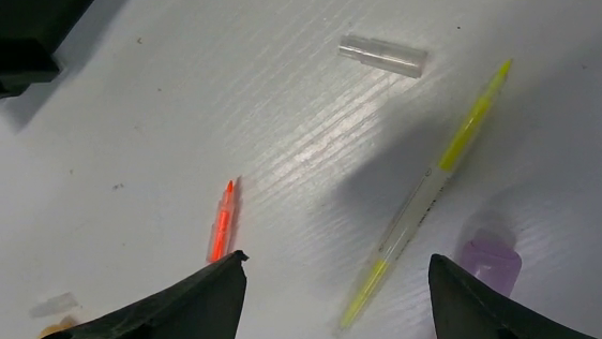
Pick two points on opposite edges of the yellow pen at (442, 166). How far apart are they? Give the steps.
Real size ≈ 14.4 cm
Edge pixels: (338, 329), (510, 60)
Size in the image = √((510 - 338)² + (329 - 60)²) = 319 px
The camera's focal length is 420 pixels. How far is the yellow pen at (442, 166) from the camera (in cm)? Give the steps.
Distance from the camera = focal length × real size / size in the image = 420 × 14.4 / 319 = 19.0 cm
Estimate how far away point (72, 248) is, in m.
0.248
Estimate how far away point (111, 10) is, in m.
0.190
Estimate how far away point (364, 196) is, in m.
0.185
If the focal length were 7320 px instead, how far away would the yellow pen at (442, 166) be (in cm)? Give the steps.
Distance from the camera = focal length × real size / size in the image = 7320 × 14.4 / 319 = 330.4 cm
